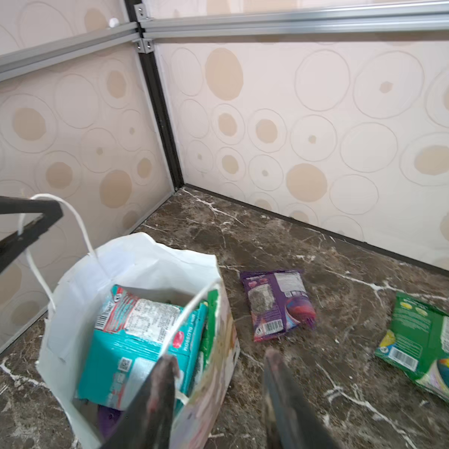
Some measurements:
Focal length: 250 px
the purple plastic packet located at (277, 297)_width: 0.11 m
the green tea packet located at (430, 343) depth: 0.41 m
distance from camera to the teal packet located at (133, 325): 0.31 m
